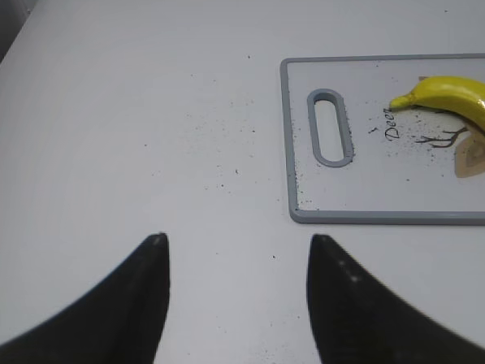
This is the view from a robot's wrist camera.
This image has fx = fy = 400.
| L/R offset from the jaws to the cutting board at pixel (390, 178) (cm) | right by 15 |
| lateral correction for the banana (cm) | right by 23 |
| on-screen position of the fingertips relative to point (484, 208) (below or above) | below |
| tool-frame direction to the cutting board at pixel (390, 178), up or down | down |
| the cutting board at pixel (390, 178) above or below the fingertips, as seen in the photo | above |
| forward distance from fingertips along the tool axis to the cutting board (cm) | 25 |
